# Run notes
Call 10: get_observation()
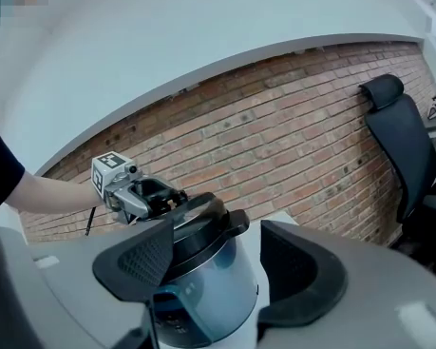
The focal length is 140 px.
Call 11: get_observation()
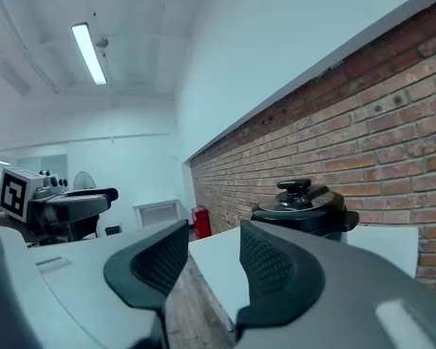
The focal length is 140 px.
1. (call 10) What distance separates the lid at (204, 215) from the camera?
roughly 221 mm
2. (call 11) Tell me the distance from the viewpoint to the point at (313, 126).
roughly 597 mm
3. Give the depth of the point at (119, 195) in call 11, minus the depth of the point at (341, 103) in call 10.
2009 mm
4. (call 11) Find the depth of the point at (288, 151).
roughly 776 mm
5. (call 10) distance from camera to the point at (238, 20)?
roughly 421 mm
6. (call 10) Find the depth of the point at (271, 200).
roughly 620 mm
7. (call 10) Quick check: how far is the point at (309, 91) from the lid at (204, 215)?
roughly 735 mm
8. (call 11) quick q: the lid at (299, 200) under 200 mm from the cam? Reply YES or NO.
NO
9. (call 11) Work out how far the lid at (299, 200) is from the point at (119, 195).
roughly 3112 mm
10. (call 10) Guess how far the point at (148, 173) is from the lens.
roughly 660 mm
